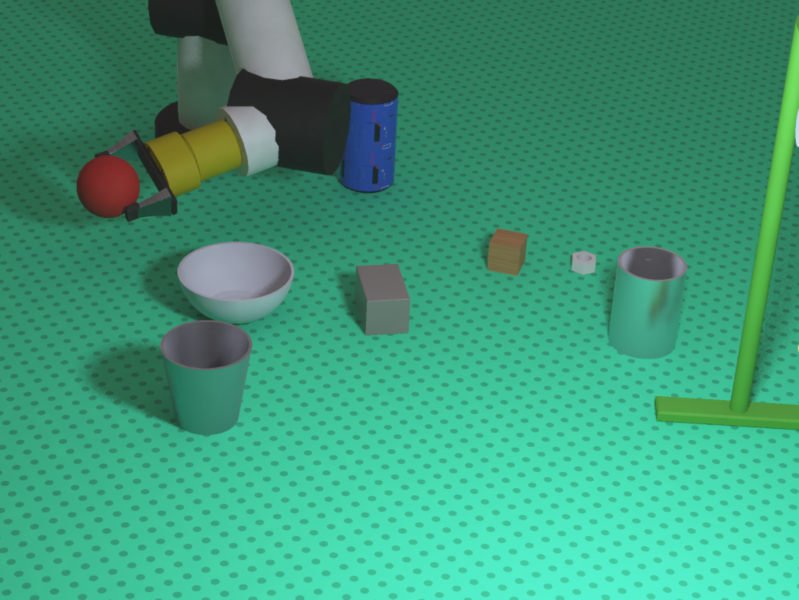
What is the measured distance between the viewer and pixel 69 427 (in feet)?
5.61

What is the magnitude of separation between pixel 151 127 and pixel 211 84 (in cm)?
15.0

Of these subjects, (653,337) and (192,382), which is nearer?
(192,382)

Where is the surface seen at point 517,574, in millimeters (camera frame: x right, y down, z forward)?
(102, 236, 1557)

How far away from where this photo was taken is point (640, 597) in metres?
1.54

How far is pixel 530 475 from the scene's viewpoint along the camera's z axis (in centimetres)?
167.9

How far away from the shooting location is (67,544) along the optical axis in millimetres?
1563

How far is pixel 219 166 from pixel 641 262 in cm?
46.6

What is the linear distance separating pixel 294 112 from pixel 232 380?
0.39 m

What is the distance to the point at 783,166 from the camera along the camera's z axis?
1.62 metres

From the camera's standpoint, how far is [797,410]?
1769mm

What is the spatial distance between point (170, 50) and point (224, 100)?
336mm

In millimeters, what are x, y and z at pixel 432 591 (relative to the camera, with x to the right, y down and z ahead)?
(28, 247, 1533)

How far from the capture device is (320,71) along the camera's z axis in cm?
242.5

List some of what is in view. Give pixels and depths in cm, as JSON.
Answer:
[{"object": "cup", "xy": [206, 388], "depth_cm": 167.1}, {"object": "block", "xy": [507, 251], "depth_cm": 197.7}]

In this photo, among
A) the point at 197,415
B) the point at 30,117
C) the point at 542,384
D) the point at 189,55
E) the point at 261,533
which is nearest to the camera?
the point at 261,533

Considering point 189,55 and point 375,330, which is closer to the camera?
point 375,330

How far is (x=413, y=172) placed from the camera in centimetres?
218.8
